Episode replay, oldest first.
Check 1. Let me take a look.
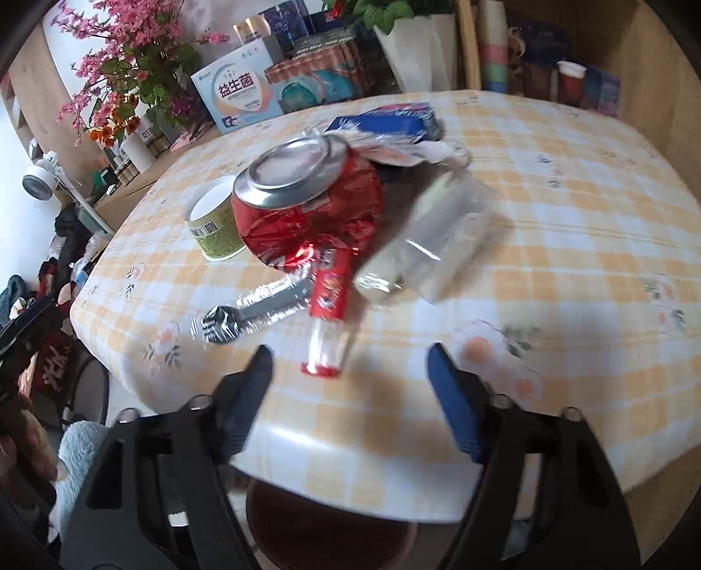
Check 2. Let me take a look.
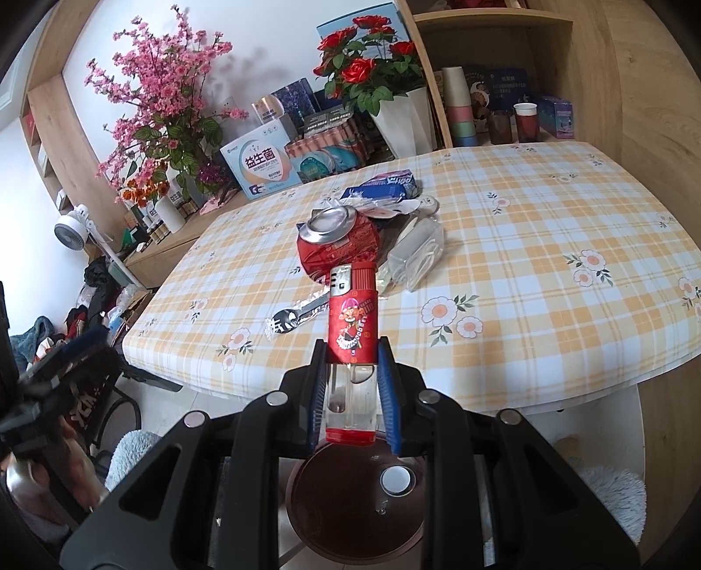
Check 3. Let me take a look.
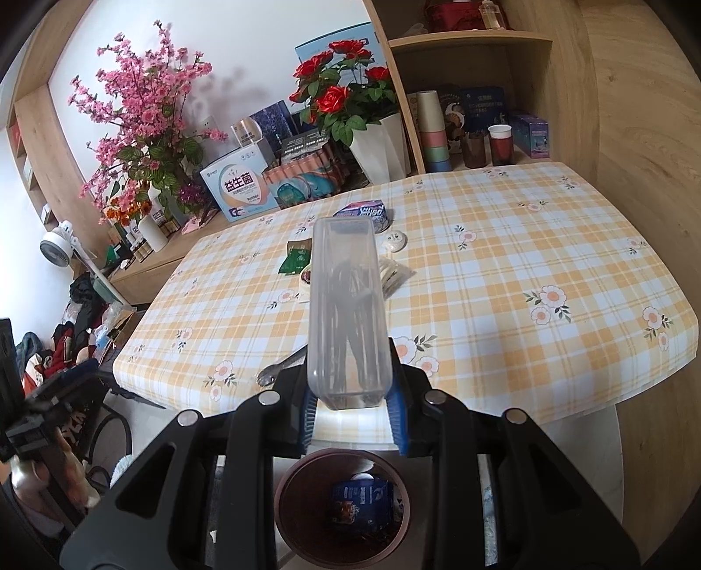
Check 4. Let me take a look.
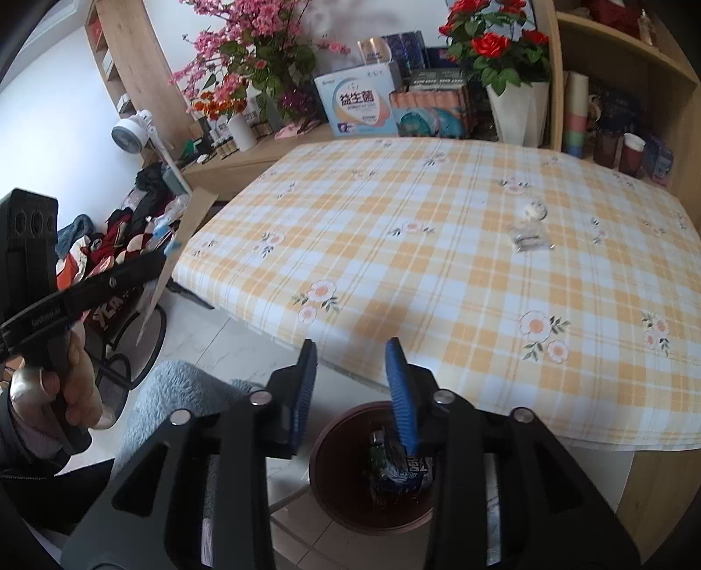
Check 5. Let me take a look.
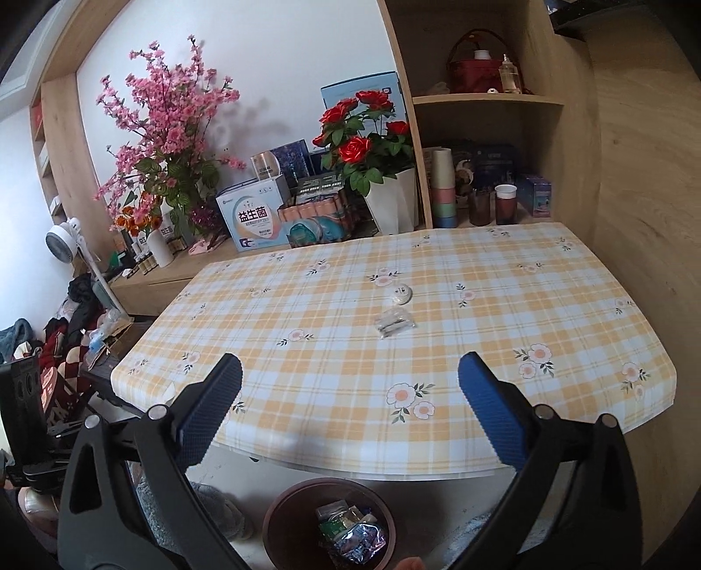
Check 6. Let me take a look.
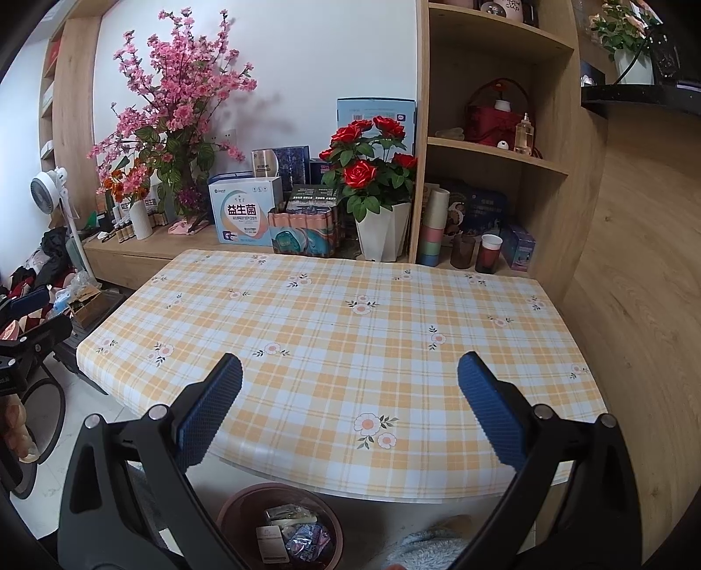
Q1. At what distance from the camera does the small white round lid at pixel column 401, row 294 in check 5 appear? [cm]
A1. 49.1cm

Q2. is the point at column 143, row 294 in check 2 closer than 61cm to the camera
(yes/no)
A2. no

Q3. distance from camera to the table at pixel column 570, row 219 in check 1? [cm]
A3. 18.0cm

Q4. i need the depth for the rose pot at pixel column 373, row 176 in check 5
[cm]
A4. 60.4cm

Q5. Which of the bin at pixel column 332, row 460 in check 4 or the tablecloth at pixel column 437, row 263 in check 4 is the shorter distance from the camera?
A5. the tablecloth

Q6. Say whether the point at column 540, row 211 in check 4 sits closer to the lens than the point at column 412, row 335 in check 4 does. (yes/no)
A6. no

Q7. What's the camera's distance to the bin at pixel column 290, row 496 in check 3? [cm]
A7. 40.8cm

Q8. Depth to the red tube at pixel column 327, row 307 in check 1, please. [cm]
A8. 16.8cm

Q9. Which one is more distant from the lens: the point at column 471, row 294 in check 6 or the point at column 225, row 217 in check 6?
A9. the point at column 225, row 217 in check 6

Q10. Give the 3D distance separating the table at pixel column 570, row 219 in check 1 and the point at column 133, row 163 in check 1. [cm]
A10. 146.3cm

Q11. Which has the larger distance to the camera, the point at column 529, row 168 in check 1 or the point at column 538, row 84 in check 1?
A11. the point at column 538, row 84 in check 1

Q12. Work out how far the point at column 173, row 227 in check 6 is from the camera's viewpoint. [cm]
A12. 111.4cm

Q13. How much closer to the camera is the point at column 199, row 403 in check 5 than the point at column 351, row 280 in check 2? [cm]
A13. 5.0cm

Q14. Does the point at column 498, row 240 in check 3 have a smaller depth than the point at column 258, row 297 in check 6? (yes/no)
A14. yes

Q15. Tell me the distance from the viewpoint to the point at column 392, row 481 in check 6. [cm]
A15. 28.2cm

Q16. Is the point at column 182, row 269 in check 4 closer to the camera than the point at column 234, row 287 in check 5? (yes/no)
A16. yes

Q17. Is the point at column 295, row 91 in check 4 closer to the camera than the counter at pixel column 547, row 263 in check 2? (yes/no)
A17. no

